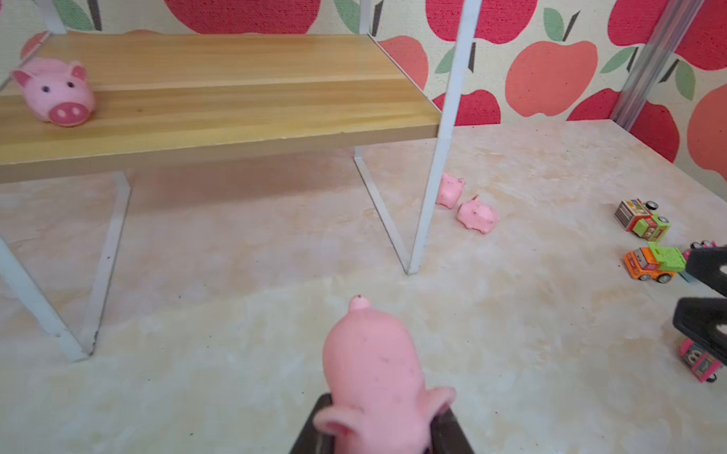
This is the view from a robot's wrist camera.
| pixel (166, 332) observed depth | 0.309 m |
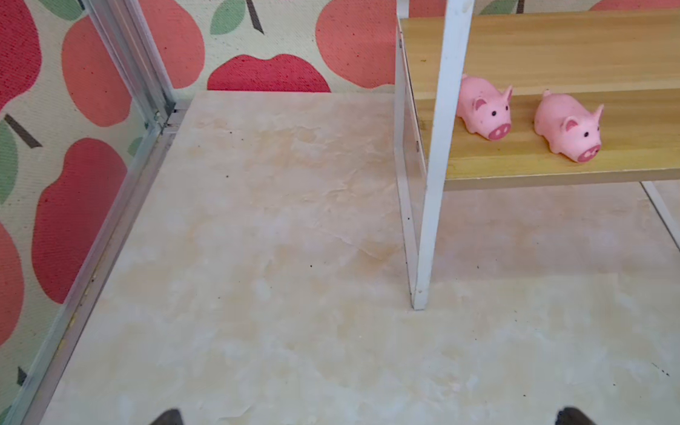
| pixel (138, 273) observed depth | 0.428 m |
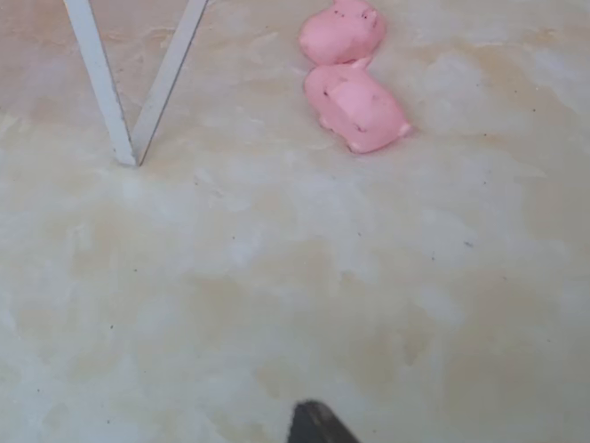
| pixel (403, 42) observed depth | 0.357 m |
